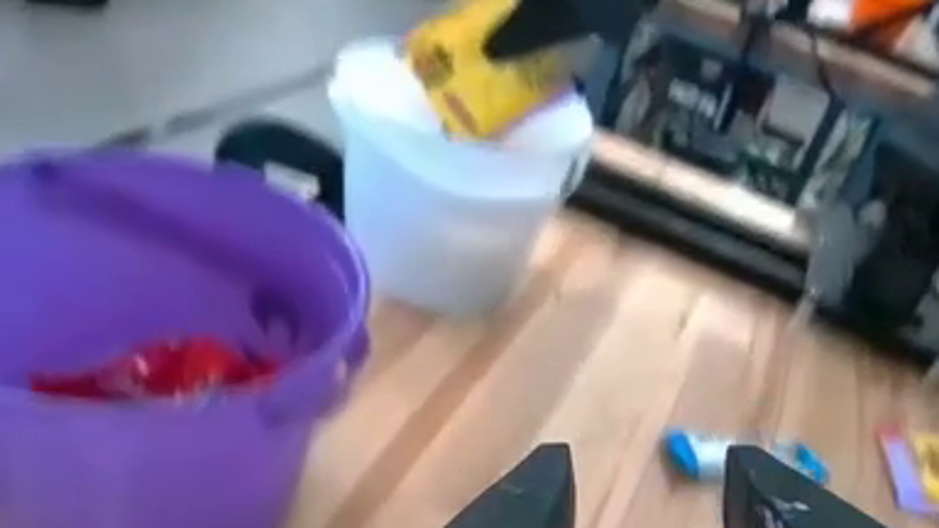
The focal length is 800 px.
[request] Down or up in the picture: which way must the purple plastic cup go to end up at the yellow packet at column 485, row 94?
[reply] up
[request] gripper close to the yellow packet: should it move right or left to back off?
[reply] right
[request] In image coordinates, is the purple plastic cup located right or left of the yellow packet?
[reply] left
[request] Is the yellow packet at a smaller or larger distance from the camera than the purple plastic cup? Say closer or farther.
[reply] farther
